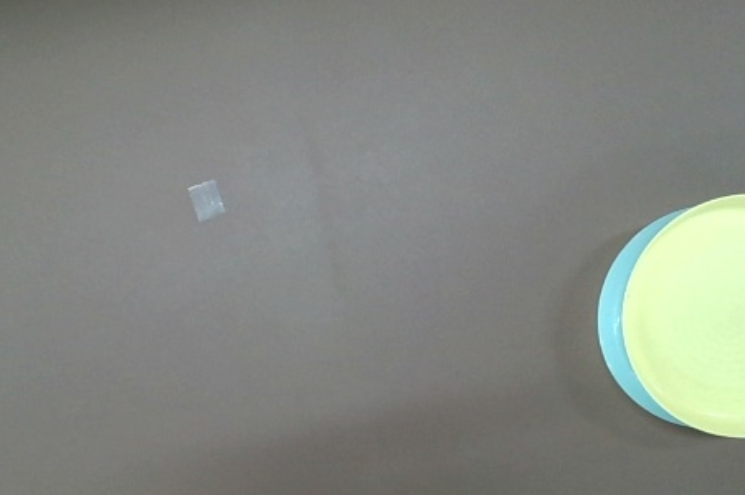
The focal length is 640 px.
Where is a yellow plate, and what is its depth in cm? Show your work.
Position in the image: (719, 312)
Opposite edges: (719, 198), (719, 434)
Size in pixels = 434 - 198 = 236 px
Physical size ≈ 18.6 cm
Distance from the camera = focal length × physical size / size in pixels = 640 × 18.6 / 236 = 50.4 cm
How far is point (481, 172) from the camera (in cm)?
51.8
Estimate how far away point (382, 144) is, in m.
0.521
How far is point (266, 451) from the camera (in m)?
0.543
